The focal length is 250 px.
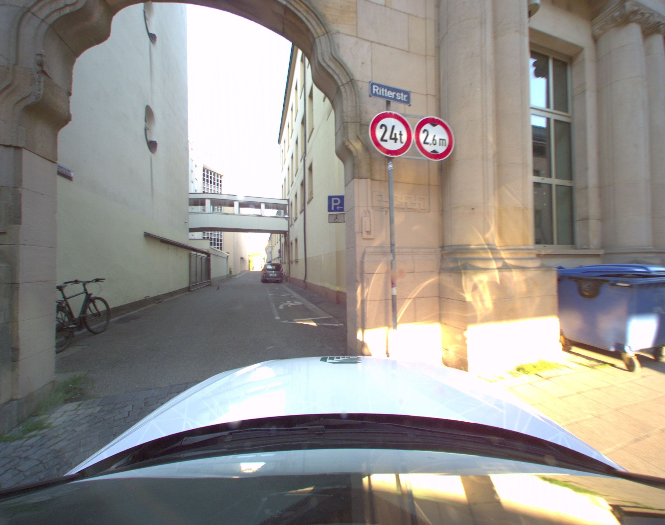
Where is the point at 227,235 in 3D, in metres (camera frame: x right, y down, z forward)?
(-15.19, -3.83, 36.46)

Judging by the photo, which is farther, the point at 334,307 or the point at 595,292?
the point at 334,307

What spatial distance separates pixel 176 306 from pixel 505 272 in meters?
8.92

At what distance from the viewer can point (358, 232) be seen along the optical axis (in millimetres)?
3413

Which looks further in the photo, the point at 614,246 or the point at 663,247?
the point at 663,247

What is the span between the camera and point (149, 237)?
8.40 metres

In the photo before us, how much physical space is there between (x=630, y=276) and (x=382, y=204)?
10.8 ft

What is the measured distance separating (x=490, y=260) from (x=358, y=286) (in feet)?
5.83

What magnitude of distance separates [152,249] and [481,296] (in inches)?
384

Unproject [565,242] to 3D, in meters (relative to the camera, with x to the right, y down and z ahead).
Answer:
(4.61, -0.39, 4.87)

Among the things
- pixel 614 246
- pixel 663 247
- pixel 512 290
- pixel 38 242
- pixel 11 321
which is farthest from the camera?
pixel 663 247

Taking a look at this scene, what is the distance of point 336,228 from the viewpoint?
8.41 m

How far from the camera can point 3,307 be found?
2.32 metres

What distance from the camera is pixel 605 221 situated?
15.2ft

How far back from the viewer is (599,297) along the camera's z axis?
339 centimetres

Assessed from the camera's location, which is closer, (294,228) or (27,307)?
(27,307)

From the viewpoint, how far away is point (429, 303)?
3.58m

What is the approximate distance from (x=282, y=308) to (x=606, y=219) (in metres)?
7.51

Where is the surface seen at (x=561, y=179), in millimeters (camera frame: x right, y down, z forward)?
(4544, -1632, 4885)

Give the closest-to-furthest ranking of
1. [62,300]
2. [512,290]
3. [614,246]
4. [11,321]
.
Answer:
[11,321] → [62,300] → [512,290] → [614,246]

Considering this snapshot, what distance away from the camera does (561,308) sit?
3.86m

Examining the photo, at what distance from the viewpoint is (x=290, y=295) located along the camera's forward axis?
11.0 metres

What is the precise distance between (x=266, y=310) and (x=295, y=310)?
32.3 inches
